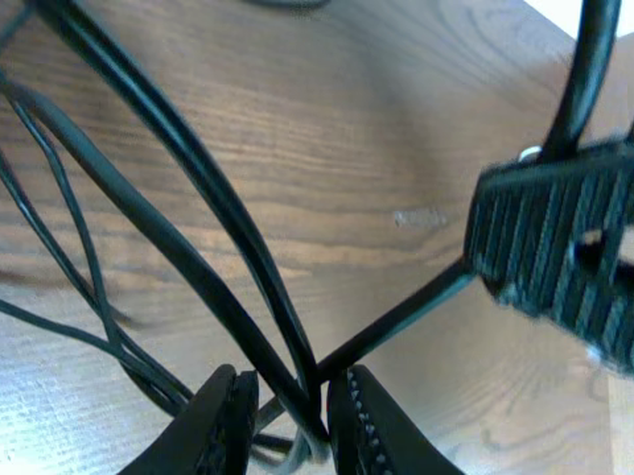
What depth would a depth sensor at the camera report for the spot at pixel (563,289)?
64 mm from the camera.
Which lies at the greater depth: the spot at pixel (521,375) or the spot at pixel (449,424)?
The farther one is the spot at pixel (521,375).
Which is closer to the camera if you compare the spot at pixel (419,343) and the spot at pixel (245,24)?
The spot at pixel (245,24) sits closer.
what depth is the spot at pixel (157,430) at
Approximately 235 mm.
Depth to the spot at pixel (554,226), please.
Roughly 63 mm.
